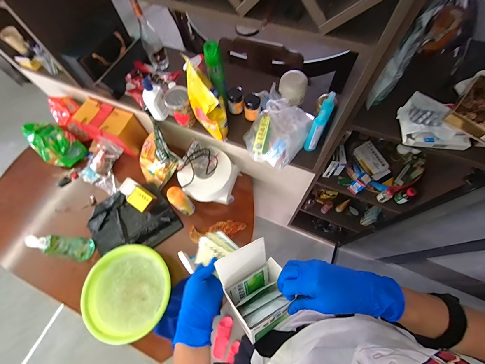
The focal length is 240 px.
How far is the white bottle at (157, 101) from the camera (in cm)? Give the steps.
Opposite edges: (148, 76), (160, 121)
Physical span ≈ 18.7 cm
Span in pixels = √((160 - 148)² + (121 - 76)²) = 47 px
Depth = focal length · physical span / span in pixels = 240 · 18.7 / 47 = 95.5 cm
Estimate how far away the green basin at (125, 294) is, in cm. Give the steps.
Opposite edges: (125, 244), (125, 344)
Physical span ≈ 39.1 cm
Span in pixels = 344 - 244 = 100 px
Depth = focal length · physical span / span in pixels = 240 · 39.1 / 100 = 93.8 cm
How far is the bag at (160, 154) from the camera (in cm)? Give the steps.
Opposite edges: (154, 123), (160, 189)
Physical span ≈ 30.3 cm
Span in pixels = √((160 - 154)² + (189 - 123)²) = 66 px
Depth = focal length · physical span / span in pixels = 240 · 30.3 / 66 = 110.2 cm
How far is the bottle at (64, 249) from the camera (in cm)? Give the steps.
Opposite edges: (24, 241), (95, 251)
Physical span ≈ 28.6 cm
Span in pixels = √((95 - 24)² + (251 - 241)²) = 72 px
Depth = focal length · physical span / span in pixels = 240 · 28.6 / 72 = 95.3 cm
